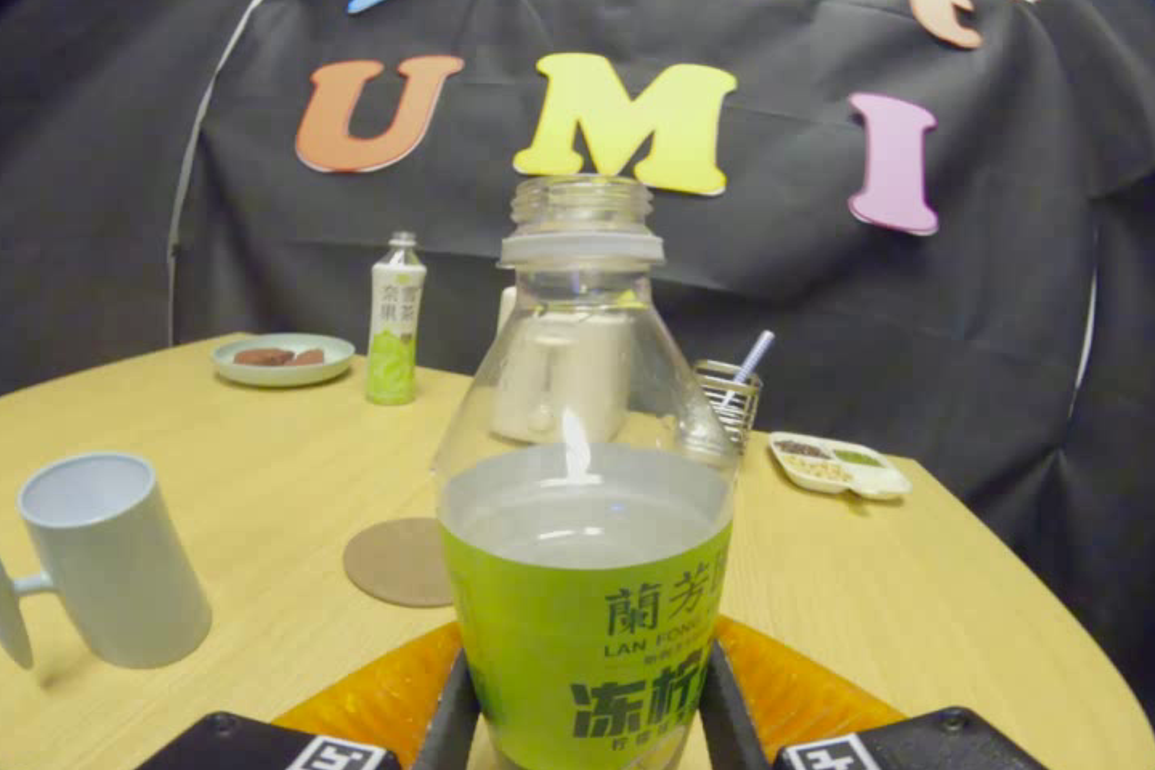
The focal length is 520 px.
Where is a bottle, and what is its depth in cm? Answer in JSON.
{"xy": [589, 454], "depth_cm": 9.1}
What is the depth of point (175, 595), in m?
0.157
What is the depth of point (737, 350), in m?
0.736
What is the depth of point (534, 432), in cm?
9.3
